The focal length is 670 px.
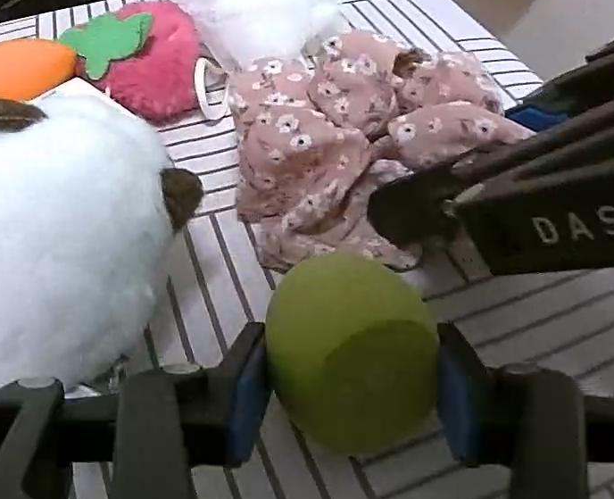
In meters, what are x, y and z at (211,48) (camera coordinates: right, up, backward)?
(-0.040, 0.081, -0.261)

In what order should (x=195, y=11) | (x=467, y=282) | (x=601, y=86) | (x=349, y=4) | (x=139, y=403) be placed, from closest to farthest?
(x=139, y=403) < (x=601, y=86) < (x=467, y=282) < (x=195, y=11) < (x=349, y=4)

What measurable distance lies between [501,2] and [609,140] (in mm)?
879

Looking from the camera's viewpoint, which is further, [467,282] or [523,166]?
[467,282]

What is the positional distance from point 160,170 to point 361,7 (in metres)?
0.220

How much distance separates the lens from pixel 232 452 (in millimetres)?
110

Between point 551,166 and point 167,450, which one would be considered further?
point 551,166

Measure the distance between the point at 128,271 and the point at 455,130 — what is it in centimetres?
9.4

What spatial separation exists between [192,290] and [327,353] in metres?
0.084

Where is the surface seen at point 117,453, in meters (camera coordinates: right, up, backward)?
(-0.025, -0.027, -0.084)

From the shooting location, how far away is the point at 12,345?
0.140 metres

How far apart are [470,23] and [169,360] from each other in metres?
0.240

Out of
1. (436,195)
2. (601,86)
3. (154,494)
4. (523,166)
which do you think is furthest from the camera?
(601,86)

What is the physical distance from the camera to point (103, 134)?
14.8 centimetres

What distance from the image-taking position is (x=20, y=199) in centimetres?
13.6

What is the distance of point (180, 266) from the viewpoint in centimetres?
21.1

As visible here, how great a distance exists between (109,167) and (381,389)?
7.6 centimetres

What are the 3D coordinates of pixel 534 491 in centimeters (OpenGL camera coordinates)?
(2.6, -2.8, -7.0)

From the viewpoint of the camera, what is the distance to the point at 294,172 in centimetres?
19.8

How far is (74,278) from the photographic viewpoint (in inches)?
5.55

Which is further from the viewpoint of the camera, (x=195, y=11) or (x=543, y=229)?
(x=195, y=11)

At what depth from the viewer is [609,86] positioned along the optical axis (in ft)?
0.590

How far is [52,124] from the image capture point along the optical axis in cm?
14.4
